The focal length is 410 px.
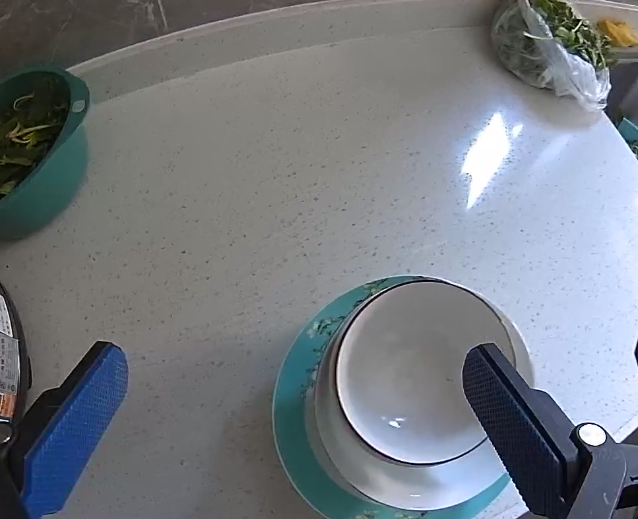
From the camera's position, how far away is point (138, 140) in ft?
1.570

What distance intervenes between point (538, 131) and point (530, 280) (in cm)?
24.4

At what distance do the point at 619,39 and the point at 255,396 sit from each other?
3.160 ft

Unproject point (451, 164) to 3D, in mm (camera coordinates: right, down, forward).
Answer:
(168, -118, 484)

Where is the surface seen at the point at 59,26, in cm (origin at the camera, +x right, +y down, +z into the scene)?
(-35.7, -32.0, 41.0)

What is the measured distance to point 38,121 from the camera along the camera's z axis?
413mm

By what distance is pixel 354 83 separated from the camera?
1.733ft

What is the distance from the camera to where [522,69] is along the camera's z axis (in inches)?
21.45

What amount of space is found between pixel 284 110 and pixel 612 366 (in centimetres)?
53.3

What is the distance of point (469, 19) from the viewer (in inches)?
23.40

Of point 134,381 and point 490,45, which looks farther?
point 490,45

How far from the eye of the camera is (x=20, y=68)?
0.432 metres

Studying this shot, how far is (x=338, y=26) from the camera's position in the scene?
0.544 m

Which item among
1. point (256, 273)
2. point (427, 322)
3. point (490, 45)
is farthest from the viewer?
point (490, 45)

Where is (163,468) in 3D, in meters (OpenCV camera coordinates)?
(-0.144, 0.202, 0.332)

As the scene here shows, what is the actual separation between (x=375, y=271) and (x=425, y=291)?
12.3 cm

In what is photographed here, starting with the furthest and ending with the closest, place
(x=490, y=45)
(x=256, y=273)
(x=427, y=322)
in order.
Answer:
(x=490, y=45), (x=256, y=273), (x=427, y=322)

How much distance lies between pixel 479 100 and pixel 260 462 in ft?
1.784

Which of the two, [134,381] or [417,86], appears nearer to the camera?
[134,381]

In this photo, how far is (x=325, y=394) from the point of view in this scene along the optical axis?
0.293m

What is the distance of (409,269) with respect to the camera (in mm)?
428

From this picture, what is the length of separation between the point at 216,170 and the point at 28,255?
0.260 metres

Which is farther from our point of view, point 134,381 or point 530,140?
point 530,140
